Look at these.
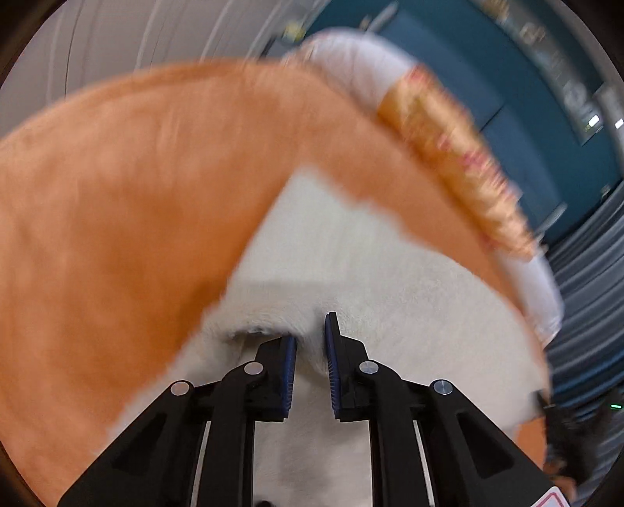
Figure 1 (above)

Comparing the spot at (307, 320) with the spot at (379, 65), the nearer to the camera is the spot at (307, 320).
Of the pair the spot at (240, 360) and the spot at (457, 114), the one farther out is the spot at (457, 114).
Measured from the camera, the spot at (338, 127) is forty-three centimetres away.
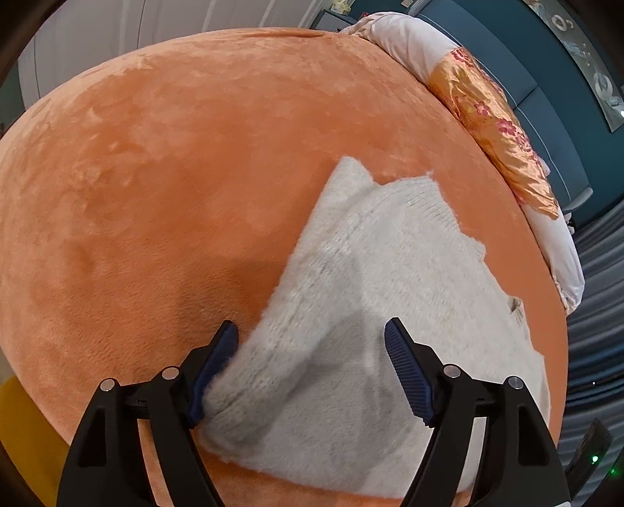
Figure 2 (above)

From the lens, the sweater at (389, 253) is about sixteen centimetres away.
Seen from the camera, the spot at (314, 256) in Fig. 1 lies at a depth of twenty centimetres.
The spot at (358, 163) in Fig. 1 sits thirty-nine centimetres from the camera.
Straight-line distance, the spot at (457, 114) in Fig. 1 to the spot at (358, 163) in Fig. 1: fifty-four centimetres.
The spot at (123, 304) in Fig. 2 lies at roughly nine centimetres from the camera.
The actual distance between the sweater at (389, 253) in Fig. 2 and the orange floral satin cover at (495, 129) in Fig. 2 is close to eighty-nine centimetres.
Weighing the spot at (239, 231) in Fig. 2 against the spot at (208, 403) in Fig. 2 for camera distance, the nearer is the spot at (208, 403) in Fig. 2.
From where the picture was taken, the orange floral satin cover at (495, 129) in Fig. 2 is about fifty-nine centimetres away.
